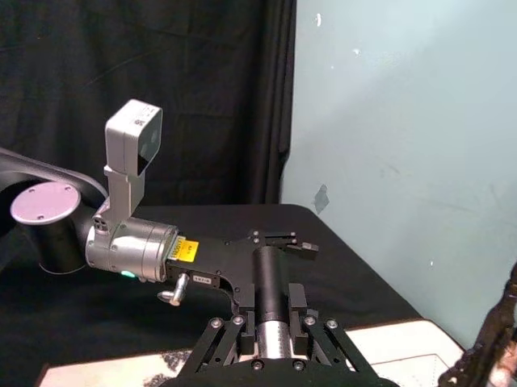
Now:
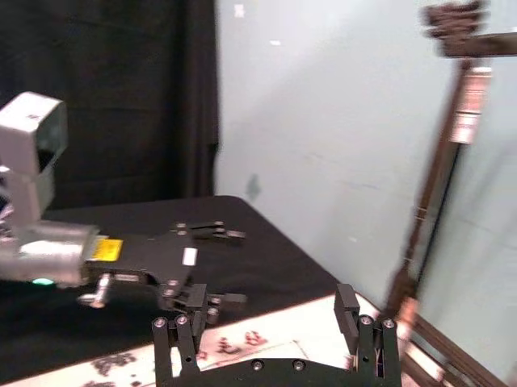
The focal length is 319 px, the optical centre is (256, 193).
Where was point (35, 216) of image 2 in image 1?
[129, 213]
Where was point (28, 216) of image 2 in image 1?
[125, 213]
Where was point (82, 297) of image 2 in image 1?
[161, 294]
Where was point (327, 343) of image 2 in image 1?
[399, 374]
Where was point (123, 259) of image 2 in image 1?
[200, 261]
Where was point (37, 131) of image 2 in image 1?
[140, 135]
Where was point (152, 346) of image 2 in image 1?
hidden
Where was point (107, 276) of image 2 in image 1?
[184, 275]
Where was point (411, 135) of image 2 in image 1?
[516, 153]
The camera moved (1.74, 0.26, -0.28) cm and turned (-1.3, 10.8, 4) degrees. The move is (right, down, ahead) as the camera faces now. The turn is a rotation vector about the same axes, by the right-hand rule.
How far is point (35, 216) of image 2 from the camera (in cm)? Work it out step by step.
In image 1: (129, 213)
Lens distortion: small
With the camera's turn undone = (129, 213) rotated by (1.3, -10.8, -4) degrees = (55, 219)
Disparity in x = 55 − 35 = 20 px
Pixels from centre = 55 − 256 = -201 px
Depth = (focal length × move right − pixels from centre × move ahead) / disparity = (319 × 1.74 − (-201) × (-0.28)) / 20 = (555.06 − 56.28) / 20 = 498.78 / 20 = 24.9 cm
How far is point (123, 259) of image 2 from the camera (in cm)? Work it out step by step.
In image 1: (200, 261)
Lens distortion: small
With the camera's turn undone = (200, 261) rotated by (1.3, -10.8, -4) degrees = (141, 263)
Disparity in x = 141 − 123 = 18 px
Pixels from centre = 141 − 256 = -115 px
Depth = (focal length × move right − pixels from centre × move ahead) / disparity = (319 × 1.74 − (-115) × (-0.28)) / 18 = (555.06 − 32.2) / 18 = 522.86 / 18 = 29.0 cm
